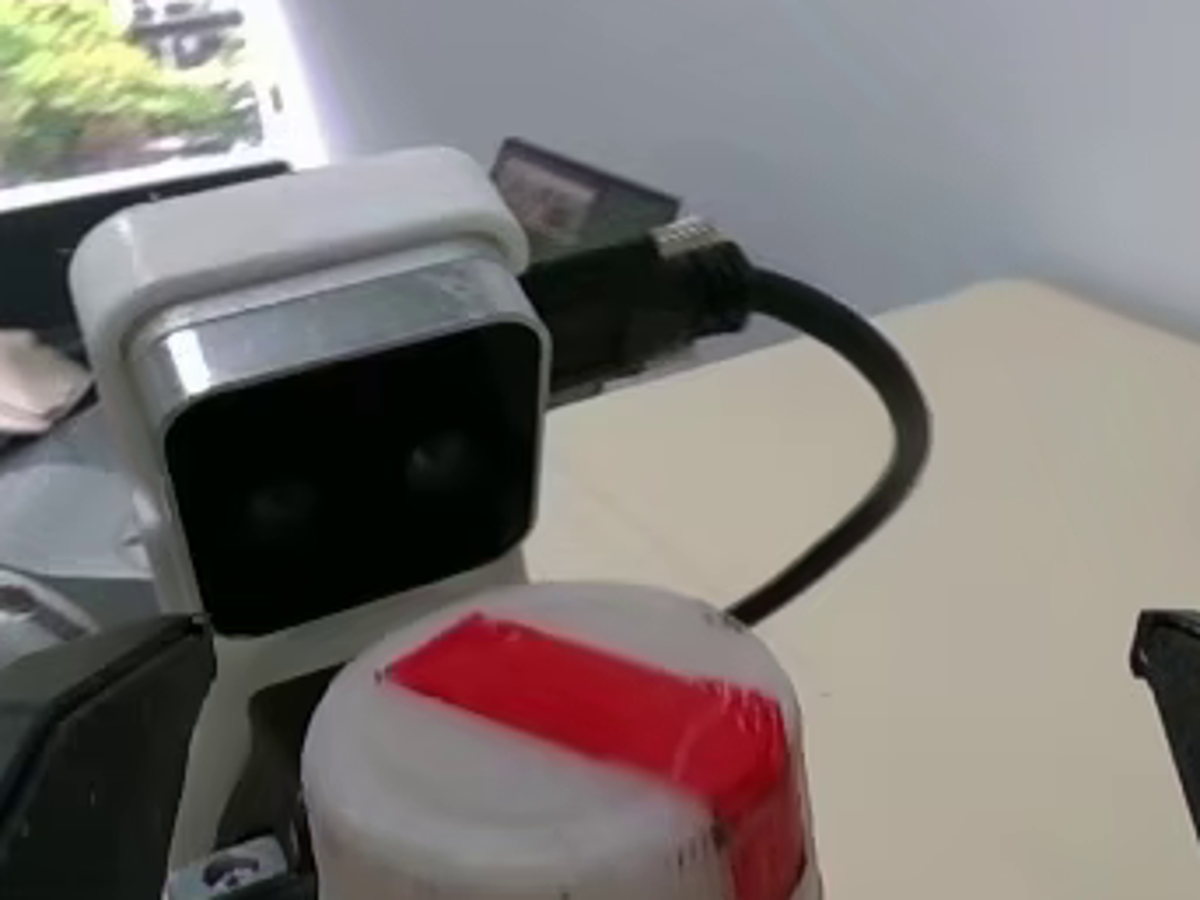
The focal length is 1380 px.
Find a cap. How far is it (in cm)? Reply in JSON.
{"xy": [558, 800], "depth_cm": 8.4}
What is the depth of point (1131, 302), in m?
0.86
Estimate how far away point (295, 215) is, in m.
0.15
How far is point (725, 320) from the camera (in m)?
0.18
